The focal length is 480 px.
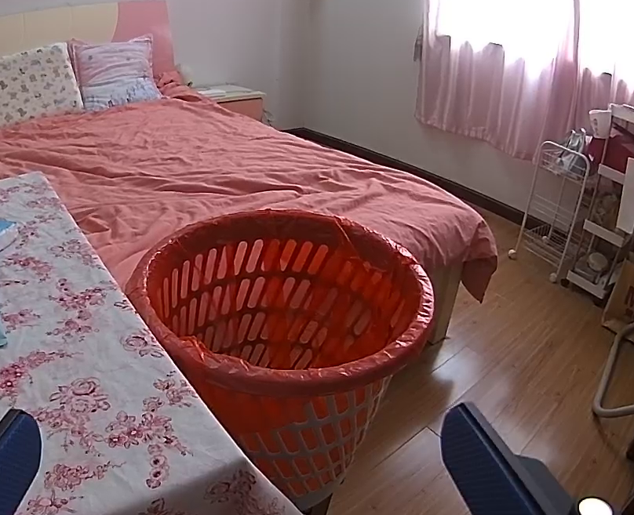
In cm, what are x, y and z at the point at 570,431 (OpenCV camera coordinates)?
(76.7, 49.3, 122.1)

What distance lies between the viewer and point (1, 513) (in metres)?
0.07

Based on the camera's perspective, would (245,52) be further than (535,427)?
Yes

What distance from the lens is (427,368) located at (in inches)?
56.32

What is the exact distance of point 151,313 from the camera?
36.8 centimetres

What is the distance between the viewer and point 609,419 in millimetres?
1256

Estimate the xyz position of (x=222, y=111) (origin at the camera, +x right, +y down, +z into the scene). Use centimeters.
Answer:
(-41.4, -66.4, 209.6)

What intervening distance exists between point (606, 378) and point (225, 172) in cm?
142.4

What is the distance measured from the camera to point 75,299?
14.23 inches

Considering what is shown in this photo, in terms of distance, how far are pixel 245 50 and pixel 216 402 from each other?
2997mm

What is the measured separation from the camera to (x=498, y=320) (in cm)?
169.3

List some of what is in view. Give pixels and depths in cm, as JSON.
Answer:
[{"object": "orange laundry basket", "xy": [285, 328], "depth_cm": 60.9}, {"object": "salmon cover", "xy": [214, 179], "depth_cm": 133.2}]

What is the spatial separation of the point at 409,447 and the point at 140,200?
94.7cm

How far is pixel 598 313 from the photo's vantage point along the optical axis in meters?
1.78

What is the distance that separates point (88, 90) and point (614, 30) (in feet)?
8.28

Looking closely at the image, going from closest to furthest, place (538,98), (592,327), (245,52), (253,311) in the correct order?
(253,311), (592,327), (538,98), (245,52)

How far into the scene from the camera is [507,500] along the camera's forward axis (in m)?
0.08

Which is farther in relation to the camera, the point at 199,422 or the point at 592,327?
the point at 592,327
